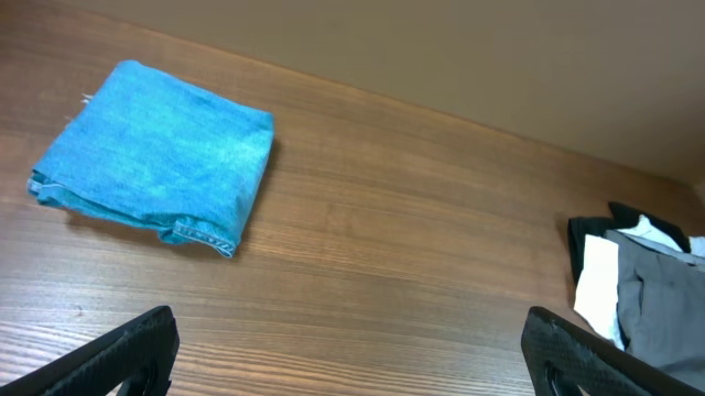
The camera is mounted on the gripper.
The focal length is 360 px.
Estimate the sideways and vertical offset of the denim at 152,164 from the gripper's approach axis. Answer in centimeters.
24.6 cm to the left / 8.1 cm down
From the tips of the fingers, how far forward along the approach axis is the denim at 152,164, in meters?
approximately 0.337 m
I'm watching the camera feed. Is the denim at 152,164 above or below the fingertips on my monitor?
above
